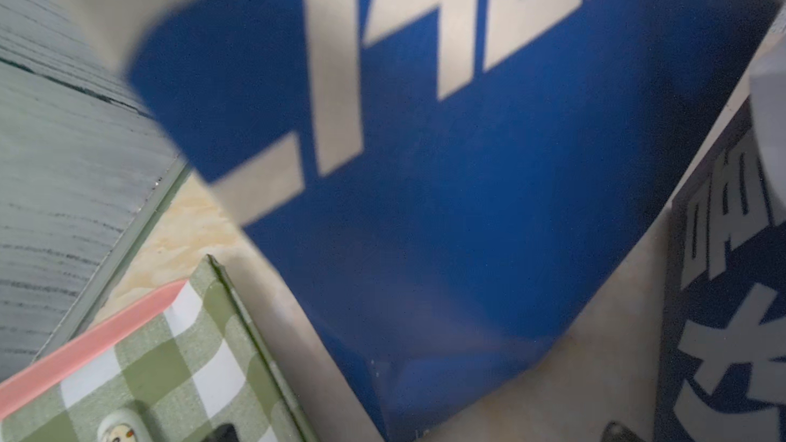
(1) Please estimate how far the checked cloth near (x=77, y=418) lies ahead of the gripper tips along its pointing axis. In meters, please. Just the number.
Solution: 0.041
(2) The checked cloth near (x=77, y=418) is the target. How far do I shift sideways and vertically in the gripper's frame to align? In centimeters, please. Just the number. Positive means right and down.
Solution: [-14.3, 4.8]
